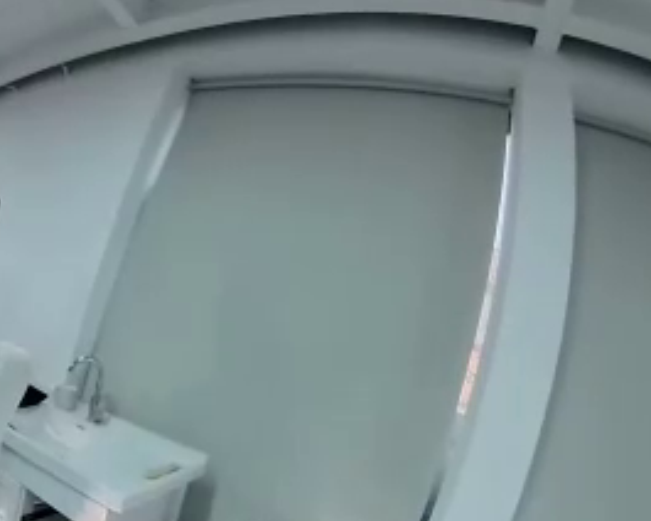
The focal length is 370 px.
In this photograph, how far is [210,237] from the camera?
1.540 m

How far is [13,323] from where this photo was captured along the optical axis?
1401 mm

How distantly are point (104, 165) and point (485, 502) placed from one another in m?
2.042

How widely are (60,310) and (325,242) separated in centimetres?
119.7

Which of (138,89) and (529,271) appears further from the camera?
(138,89)

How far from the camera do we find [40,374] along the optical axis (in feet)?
4.208

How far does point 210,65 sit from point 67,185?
93.9 cm

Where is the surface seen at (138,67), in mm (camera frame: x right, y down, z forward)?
(-946, -1088, 1802)

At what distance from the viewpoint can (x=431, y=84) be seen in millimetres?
1635

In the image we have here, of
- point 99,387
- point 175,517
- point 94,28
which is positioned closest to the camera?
point 175,517

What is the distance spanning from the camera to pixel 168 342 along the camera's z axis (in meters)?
1.403

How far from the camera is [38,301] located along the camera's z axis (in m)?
1.416

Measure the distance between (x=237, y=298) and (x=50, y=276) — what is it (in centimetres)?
93.5

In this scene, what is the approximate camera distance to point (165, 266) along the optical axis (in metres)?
1.527

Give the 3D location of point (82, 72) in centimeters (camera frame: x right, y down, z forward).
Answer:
(-140.5, -123.2, 192.9)

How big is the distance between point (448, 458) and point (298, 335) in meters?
0.680

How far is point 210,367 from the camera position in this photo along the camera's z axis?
134.4cm

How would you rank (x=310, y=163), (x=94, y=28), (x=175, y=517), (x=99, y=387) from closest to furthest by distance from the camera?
1. (x=175, y=517)
2. (x=99, y=387)
3. (x=310, y=163)
4. (x=94, y=28)

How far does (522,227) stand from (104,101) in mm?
2025

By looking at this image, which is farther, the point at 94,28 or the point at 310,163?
the point at 94,28

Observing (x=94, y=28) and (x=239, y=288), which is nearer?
(x=239, y=288)

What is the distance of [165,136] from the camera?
1.741 m

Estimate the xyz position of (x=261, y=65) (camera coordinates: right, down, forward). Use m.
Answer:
(-0.273, -0.947, 1.735)
